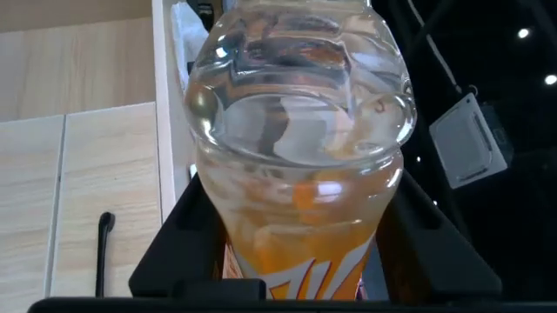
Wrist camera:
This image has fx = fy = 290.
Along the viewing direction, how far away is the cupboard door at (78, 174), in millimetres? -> About 371 millimetres.
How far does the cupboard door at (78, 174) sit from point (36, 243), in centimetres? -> Around 9.0 centimetres.
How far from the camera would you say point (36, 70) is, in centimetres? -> 112.3 centimetres from the camera.
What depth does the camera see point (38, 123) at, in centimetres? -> The camera is 40.6 centimetres from point (38, 123).
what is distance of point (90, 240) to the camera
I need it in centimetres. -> It's about 33.4 centimetres away.
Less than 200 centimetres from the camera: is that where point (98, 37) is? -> Yes
